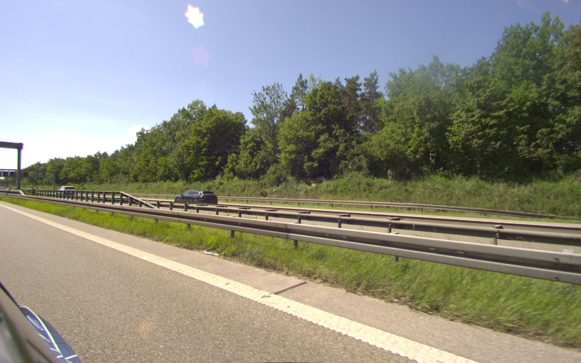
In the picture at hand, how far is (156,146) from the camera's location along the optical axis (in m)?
70.5

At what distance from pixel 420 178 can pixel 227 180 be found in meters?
30.2

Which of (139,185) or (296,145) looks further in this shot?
(139,185)

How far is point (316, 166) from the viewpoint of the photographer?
119ft

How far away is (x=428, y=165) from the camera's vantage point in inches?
1242

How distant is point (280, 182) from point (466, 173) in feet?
69.3

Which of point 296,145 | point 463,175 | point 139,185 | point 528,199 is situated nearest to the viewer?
point 528,199

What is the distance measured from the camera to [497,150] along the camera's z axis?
24294 mm

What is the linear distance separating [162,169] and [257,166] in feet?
97.4

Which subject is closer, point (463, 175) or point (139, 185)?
point (463, 175)

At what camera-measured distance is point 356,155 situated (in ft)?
130

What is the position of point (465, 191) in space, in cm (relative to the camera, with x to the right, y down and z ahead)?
(1442, 90, 2427)

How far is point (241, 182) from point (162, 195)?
21.5 m

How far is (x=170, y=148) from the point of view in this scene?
68.9 metres

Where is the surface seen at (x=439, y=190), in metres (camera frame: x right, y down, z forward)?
(13.04, 0.85, 25.64)

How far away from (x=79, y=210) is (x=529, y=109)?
3163 cm

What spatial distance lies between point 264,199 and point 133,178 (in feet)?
172

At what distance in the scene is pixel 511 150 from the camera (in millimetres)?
23919

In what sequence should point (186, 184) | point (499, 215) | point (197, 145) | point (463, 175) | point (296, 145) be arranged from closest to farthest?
point (499, 215) → point (463, 175) → point (296, 145) → point (197, 145) → point (186, 184)

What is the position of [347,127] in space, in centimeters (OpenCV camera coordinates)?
(769, -647, 3793)

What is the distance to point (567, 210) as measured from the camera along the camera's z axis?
63.3ft

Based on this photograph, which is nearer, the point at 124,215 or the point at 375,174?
the point at 124,215

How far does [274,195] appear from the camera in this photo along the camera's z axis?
38138mm
